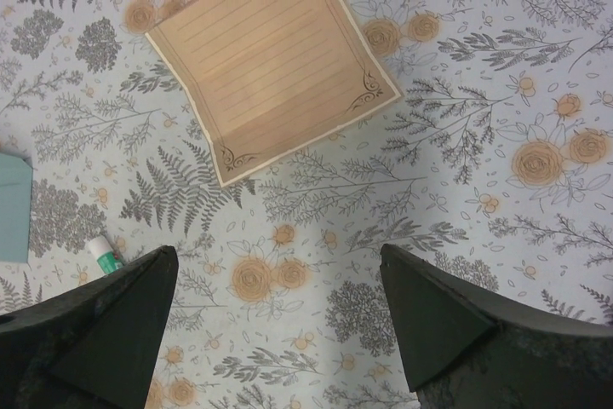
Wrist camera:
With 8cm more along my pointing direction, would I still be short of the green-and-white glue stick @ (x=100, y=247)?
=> yes
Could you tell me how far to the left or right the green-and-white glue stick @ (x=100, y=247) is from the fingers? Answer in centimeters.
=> left: 19.0cm
